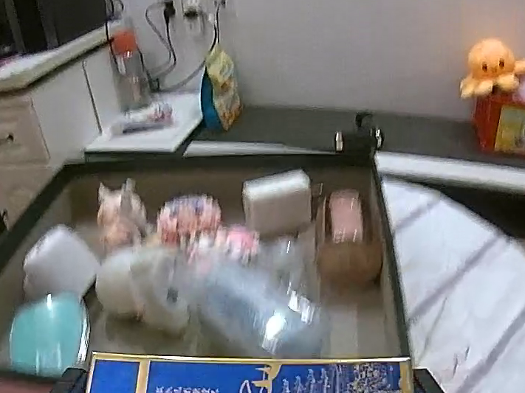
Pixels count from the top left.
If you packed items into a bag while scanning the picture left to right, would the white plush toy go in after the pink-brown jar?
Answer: no
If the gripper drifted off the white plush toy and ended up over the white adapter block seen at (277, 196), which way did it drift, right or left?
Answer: right
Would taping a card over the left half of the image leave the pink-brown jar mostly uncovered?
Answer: yes
